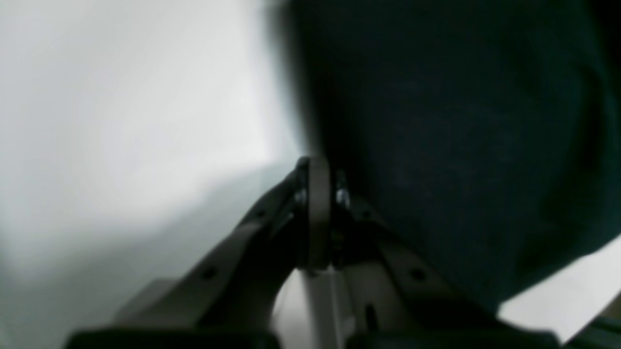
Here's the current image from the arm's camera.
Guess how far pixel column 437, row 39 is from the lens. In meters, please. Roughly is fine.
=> It's about 0.14 meters away.
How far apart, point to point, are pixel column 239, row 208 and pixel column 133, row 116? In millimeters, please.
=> Estimated: 58 millimeters.
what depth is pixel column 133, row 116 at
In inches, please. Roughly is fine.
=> Pixel column 133, row 116 sits about 4 inches away.
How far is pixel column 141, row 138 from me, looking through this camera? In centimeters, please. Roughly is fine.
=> About 11 centimeters from the camera.
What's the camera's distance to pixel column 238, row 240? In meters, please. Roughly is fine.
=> Somewhere near 0.07 meters.
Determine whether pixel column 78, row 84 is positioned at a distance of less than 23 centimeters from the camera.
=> yes
